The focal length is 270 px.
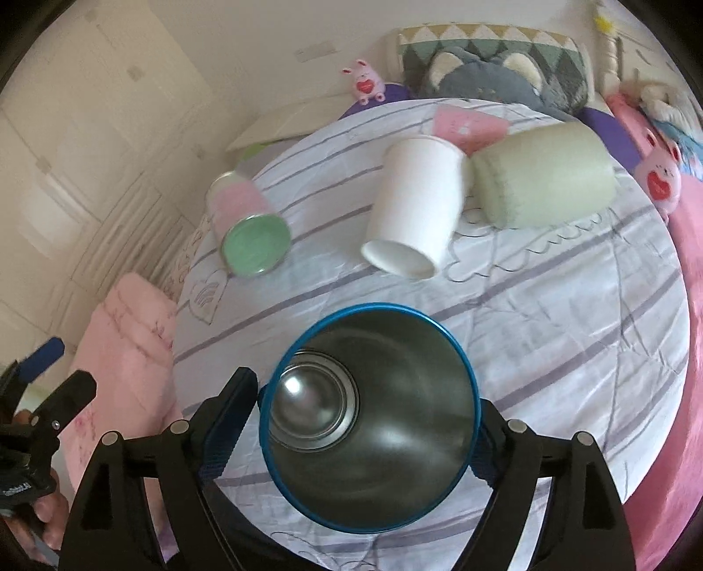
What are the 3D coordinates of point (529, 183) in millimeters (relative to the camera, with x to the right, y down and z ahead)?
(117, -75, 132)

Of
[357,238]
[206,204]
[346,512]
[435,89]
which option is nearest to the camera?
[346,512]

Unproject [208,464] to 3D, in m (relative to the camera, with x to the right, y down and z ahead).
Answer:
(-0.041, 0.049, 0.064)

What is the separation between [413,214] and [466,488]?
0.161 m

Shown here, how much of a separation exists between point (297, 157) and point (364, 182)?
15.1cm

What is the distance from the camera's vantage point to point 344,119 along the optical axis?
371 millimetres

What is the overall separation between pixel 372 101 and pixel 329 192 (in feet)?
2.243

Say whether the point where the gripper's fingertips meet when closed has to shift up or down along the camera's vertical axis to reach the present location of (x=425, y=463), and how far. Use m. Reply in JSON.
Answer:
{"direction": "down", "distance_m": 0.027}

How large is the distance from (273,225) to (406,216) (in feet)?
0.397

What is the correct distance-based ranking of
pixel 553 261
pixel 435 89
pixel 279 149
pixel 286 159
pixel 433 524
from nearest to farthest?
1. pixel 433 524
2. pixel 553 261
3. pixel 286 159
4. pixel 435 89
5. pixel 279 149

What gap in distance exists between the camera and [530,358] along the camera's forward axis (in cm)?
13.1

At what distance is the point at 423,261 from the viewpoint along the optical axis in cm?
16.5

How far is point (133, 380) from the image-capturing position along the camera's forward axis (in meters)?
0.549

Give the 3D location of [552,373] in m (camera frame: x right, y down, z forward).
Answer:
(0.120, 0.042, 0.120)

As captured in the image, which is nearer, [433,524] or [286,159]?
[433,524]

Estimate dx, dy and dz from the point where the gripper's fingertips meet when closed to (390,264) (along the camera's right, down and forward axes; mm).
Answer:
(30, -62, 59)

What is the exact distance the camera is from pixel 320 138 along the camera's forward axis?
0.358 metres

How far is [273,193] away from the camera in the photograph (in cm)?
31.6

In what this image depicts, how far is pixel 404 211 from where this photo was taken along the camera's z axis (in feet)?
0.514

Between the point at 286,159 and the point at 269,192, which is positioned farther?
the point at 286,159

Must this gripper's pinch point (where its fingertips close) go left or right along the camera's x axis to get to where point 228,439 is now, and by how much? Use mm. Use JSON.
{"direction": "left", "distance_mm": 42}

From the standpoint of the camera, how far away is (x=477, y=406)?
8.3cm

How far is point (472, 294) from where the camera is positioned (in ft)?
0.544

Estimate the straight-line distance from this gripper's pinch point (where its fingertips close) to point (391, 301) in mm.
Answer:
75

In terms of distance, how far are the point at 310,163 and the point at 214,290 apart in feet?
0.666

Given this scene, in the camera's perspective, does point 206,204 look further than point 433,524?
Yes

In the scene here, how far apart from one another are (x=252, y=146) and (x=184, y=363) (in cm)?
135.2
